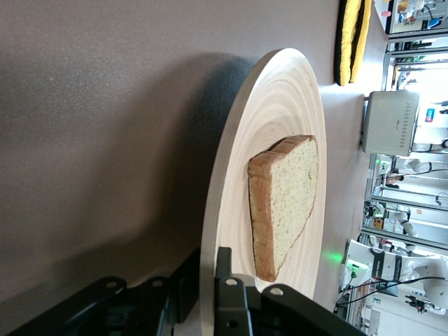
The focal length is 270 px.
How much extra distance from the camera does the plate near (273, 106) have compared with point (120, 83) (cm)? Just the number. 9.4
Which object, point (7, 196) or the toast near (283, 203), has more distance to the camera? toast near (283, 203)
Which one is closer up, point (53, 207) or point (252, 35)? point (53, 207)
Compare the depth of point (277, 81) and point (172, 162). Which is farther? point (277, 81)
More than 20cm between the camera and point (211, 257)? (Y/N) N
